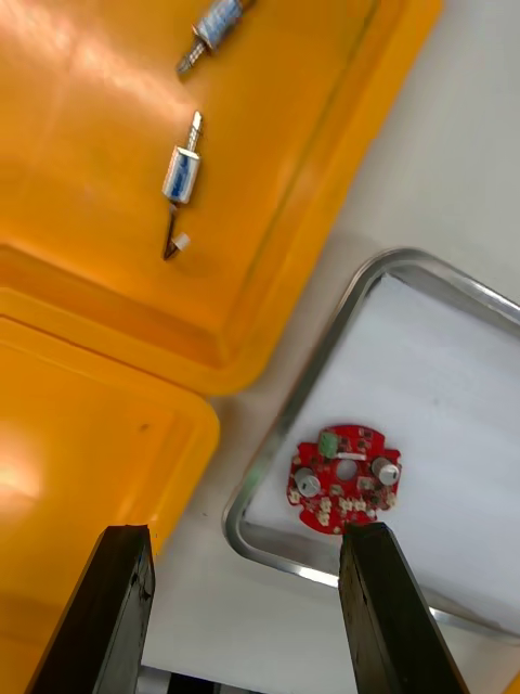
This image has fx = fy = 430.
Depth estimate for the metal tray seen at 306,371, please.
around 28.9 cm
Between the round red circuit board seen at 343,492 and the metal tray seen at 306,371, what's the distance?
around 11.7 cm
Estimate depth: the round red circuit board seen at 343,492.
around 33.6 cm
Which is nearer in depth, the spot at 244,256 or the spot at 254,598?
the spot at 244,256
What's the camera depth reading for the spot at 481,279?
around 31.9 cm
Which is closer to the camera if you compare the spot at 340,144 and the spot at 24,612?
the spot at 340,144
Please report the distance between the lens and the spot at 316,226.
around 22.8 cm
Range to the spot at 440,557?
around 37.8 cm
